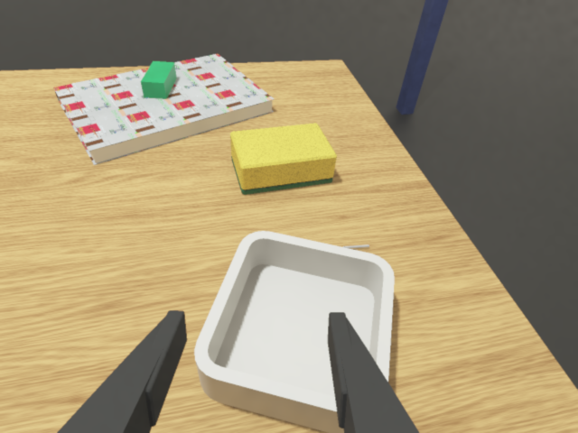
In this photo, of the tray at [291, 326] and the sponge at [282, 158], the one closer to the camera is the tray.
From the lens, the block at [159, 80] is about 47.9 centimetres away.
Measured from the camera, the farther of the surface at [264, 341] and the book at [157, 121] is the book at [157, 121].
